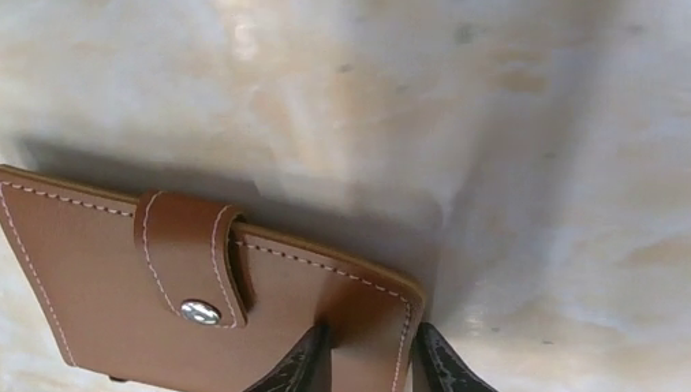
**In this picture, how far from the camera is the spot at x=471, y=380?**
100 millimetres

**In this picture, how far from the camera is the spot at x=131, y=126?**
131 millimetres

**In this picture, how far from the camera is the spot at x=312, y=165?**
123 millimetres

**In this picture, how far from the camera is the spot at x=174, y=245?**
131 millimetres

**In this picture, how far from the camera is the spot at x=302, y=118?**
115 millimetres

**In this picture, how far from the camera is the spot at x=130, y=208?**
133 millimetres

